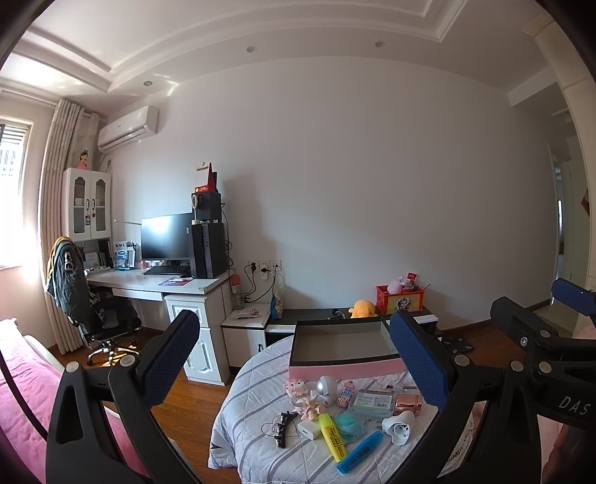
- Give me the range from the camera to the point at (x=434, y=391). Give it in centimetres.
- approx. 6.0 cm
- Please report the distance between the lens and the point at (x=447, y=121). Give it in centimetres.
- approx. 149.9 cm
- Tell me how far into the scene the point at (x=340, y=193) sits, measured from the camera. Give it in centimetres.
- approx. 164.9 cm
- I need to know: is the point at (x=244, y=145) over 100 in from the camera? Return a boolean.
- false
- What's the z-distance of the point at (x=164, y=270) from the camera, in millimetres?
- approx. 1621 mm
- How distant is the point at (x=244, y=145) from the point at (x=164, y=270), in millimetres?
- approx. 1183 mm
